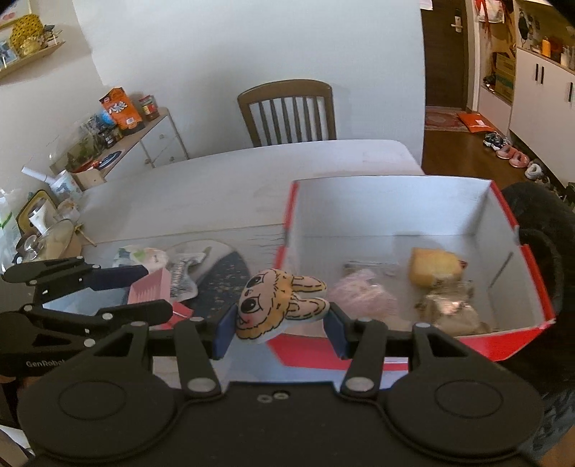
Query: How much distance separates the camera from the foil pack at pixel (181, 274)?
Result: About 15.9 inches
Query: Check whether the distance from the camera to the crinkled wrapper at pixel (449, 309) exceeds 19 inches. Yes or no?
Result: No
Query: Guess how far the yellow toy at pixel (435, 266) is from the lens.
Result: About 11.1 inches
Query: Report the depth difference of the round blue mat at pixel (222, 272) with respect to the tan bunny plush at pixel (276, 305).
Result: About 11.2 inches
Query: How much farther from the camera is the spot at (132, 48) than the spot at (340, 340)?
Result: About 32.2 inches
Query: Give me the depth of the wooden chair at pixel (287, 111).
Result: About 46.6 inches
Query: i need the depth for the spot at (339, 377)
Result: About 10.6 inches
Query: I'd like the distance from the camera to the spot at (224, 111).
Result: About 47.7 inches
